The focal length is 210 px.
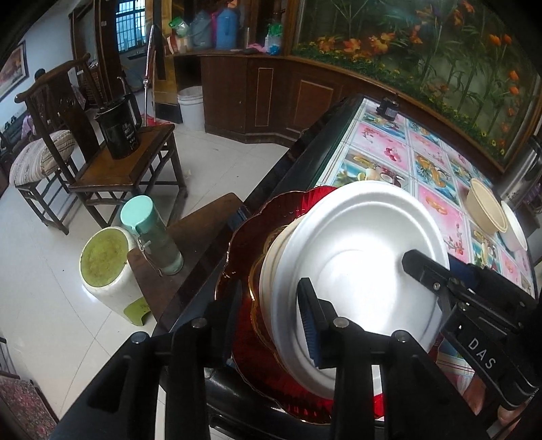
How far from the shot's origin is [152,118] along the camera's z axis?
1646mm

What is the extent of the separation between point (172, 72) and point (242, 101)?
80.0cm

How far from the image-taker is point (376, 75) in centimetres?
87.0

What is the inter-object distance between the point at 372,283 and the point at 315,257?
0.175 feet

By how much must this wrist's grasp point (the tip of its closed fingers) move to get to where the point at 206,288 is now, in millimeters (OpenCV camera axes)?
(-53, 16, 40)

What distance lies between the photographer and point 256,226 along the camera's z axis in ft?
0.531

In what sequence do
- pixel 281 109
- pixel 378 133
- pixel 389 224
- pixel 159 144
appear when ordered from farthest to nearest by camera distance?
pixel 281 109
pixel 159 144
pixel 378 133
pixel 389 224

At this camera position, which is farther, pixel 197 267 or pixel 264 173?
pixel 264 173

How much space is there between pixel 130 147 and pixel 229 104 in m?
0.887

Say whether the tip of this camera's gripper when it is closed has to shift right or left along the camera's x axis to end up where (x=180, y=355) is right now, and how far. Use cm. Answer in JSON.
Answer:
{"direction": "left", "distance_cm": 3.0}

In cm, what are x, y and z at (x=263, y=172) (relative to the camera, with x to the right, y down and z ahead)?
(-3.1, -37.2, 132.7)

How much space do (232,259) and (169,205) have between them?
1.098 m

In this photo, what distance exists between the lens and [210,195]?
118.8 centimetres

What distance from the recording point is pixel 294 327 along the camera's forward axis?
0.320 feet

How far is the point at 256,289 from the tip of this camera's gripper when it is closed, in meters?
0.020

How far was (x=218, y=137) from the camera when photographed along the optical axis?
5.017 feet

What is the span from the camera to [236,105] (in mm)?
1267

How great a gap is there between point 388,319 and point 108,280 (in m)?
0.697

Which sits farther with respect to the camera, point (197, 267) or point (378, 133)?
point (378, 133)

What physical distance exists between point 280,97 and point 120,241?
4.278 feet

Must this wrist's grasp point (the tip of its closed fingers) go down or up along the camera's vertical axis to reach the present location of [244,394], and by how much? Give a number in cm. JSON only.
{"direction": "down", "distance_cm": 9.0}

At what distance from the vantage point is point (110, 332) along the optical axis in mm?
692

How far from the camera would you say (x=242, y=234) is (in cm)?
15.3

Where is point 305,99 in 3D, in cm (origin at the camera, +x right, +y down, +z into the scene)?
(24.7, -86.3, 117.9)

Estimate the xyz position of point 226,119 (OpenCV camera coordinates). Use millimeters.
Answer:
(-317, -827, 1401)

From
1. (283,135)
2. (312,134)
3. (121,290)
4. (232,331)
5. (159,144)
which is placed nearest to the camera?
(232,331)

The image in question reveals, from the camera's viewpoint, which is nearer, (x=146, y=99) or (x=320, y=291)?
(x=320, y=291)
